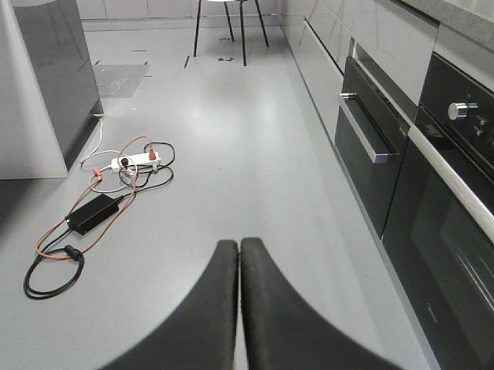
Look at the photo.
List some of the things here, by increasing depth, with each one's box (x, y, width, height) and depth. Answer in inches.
- black oven: [383, 54, 111, 316], 33.9 in
- black oven: [335, 57, 73, 180], 45.8 in
- black power adapter: [66, 194, 57, 41], 55.0 in
- black cable: [119, 142, 57, 51], 68.5 in
- white power strip: [111, 151, 50, 22], 69.6 in

